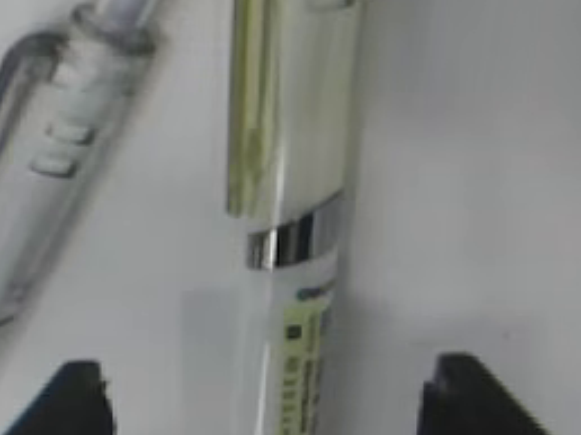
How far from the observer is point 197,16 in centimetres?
13.4

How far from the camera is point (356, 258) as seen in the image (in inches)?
5.72

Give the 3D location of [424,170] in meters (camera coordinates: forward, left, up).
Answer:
(0.140, -0.017, 0.006)

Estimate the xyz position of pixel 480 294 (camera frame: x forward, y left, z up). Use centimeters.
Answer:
(14.6, -2.5, -1.0)

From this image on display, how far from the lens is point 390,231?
14.4 centimetres

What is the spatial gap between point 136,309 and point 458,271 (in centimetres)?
4.4

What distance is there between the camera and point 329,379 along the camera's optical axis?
153 millimetres

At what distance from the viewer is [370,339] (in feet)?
0.492

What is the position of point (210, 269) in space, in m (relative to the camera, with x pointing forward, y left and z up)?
(0.147, 0.011, -0.007)

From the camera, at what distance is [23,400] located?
0.158m

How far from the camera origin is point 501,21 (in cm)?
13.2

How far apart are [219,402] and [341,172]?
41 mm

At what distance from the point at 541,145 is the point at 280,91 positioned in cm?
3.4

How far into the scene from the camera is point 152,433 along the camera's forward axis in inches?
6.24

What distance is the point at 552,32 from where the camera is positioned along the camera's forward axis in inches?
5.19

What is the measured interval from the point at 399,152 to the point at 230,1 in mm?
28

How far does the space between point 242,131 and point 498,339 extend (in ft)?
0.149
